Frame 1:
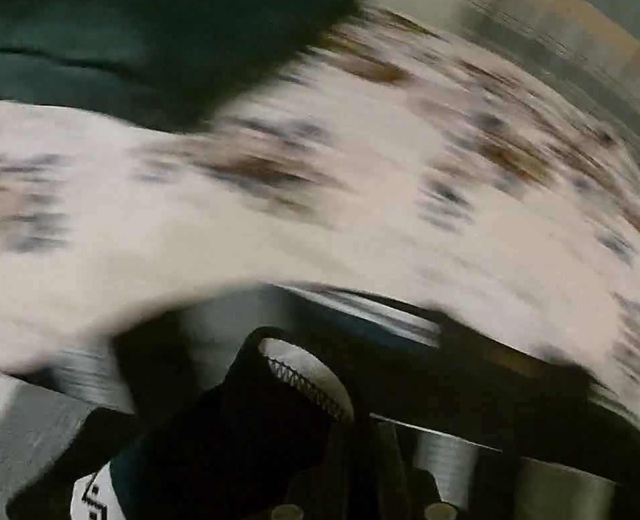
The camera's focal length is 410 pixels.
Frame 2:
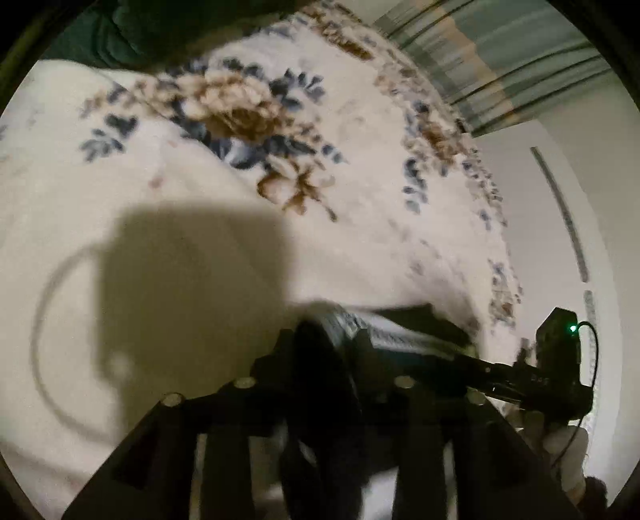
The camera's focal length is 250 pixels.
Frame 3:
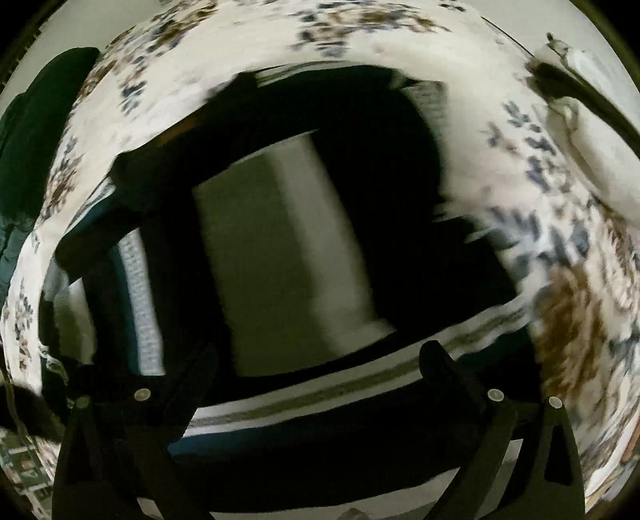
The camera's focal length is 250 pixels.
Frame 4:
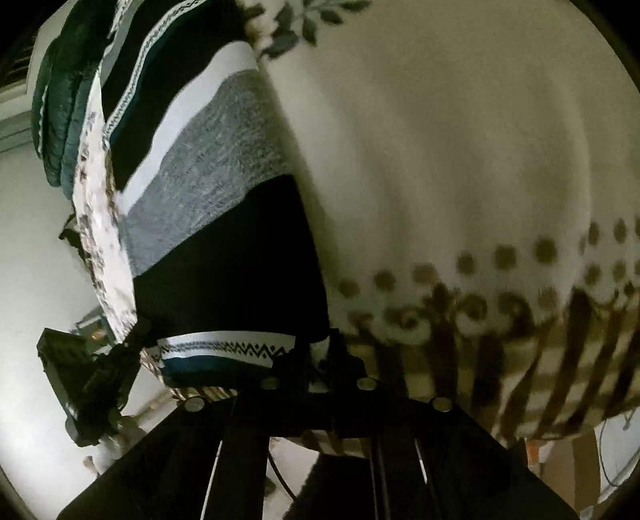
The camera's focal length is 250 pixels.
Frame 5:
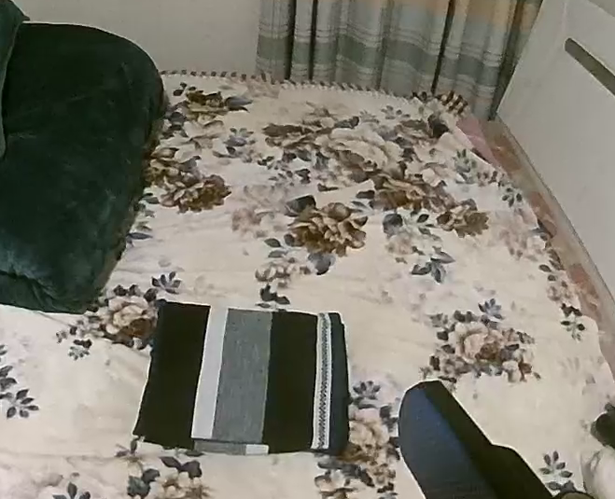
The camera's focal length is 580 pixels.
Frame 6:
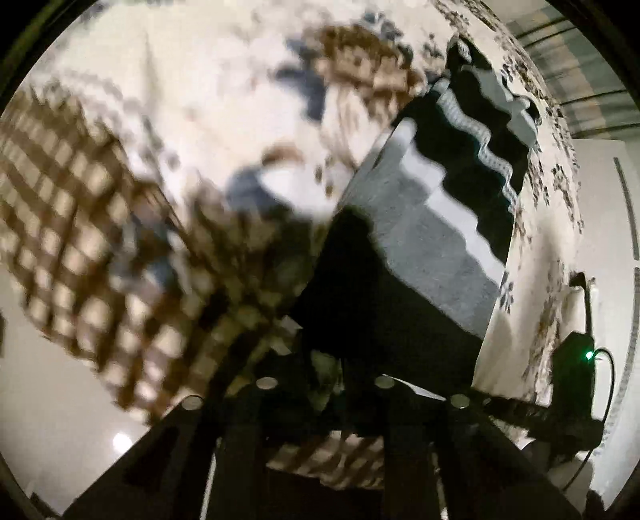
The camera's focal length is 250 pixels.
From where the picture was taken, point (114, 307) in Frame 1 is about 0.301 m away.
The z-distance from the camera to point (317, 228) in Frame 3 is 0.170 m.
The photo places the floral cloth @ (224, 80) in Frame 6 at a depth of 0.103 m.
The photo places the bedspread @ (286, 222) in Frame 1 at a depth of 0.404 m.
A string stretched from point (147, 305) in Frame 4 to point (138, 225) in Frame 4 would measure 0.073 m.
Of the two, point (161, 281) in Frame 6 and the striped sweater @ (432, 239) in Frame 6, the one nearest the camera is point (161, 281) in Frame 6.
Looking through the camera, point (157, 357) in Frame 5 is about 0.807 m away.
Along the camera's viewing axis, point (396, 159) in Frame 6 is 0.157 m out.
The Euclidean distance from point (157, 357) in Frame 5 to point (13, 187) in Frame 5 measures 0.397 m.
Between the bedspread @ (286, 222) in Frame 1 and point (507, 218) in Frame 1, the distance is 0.302 m.
